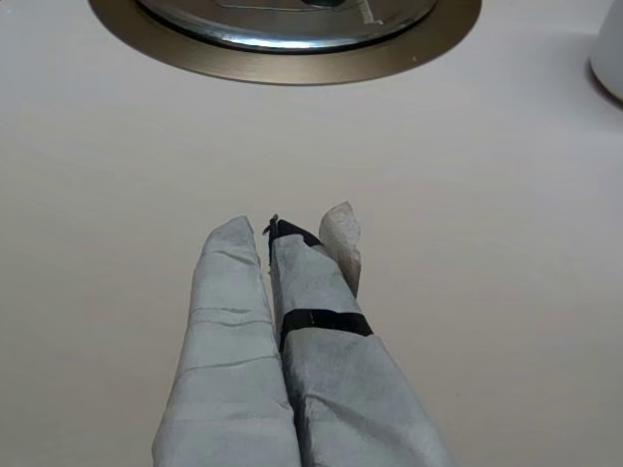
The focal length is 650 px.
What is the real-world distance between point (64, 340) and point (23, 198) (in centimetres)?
10.1

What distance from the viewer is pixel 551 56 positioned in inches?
19.32

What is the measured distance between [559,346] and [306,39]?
0.272 meters

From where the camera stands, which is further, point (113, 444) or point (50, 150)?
point (50, 150)

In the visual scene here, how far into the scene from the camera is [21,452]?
0.251m

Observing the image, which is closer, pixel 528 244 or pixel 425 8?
pixel 528 244

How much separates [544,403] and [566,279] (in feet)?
0.256

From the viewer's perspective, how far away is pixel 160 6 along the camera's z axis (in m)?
0.484

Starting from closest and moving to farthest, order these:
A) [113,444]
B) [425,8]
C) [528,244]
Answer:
[113,444]
[528,244]
[425,8]

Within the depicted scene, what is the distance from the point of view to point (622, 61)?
44.9 centimetres

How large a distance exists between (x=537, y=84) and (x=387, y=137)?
0.403 ft

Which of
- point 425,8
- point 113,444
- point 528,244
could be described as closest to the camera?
point 113,444

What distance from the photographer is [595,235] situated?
14.81 inches

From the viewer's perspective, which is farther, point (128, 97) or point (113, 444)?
point (128, 97)

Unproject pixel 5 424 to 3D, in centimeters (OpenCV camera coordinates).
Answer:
(-13.1, 8.2, 25.8)

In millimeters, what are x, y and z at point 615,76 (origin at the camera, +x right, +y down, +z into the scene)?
(194, -101, 456)

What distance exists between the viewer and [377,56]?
476 millimetres

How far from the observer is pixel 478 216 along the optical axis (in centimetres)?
37.7

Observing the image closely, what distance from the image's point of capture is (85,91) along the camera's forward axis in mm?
417

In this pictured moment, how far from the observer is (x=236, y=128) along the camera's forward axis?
40.6 cm

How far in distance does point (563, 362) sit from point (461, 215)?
0.097 m

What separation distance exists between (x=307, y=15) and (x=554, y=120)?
0.190m

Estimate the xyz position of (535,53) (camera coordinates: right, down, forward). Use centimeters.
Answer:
(15.5, -12.7, 49.1)
